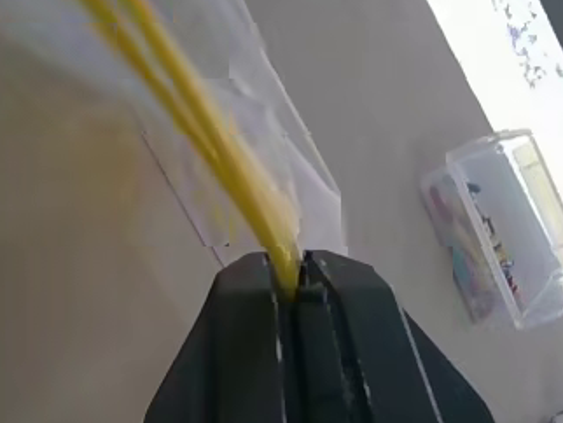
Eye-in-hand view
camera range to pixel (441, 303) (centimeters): 37.4
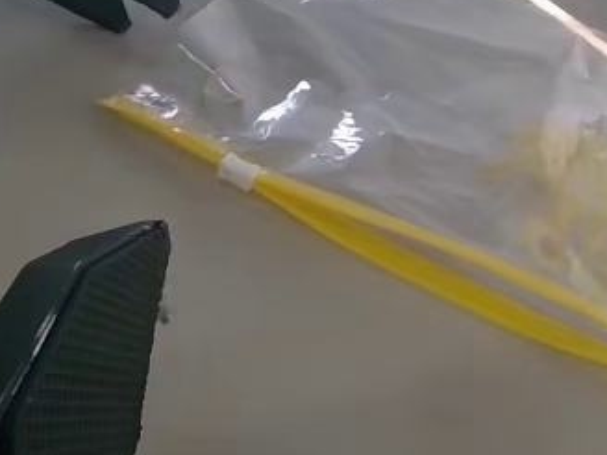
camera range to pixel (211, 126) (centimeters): 24.1
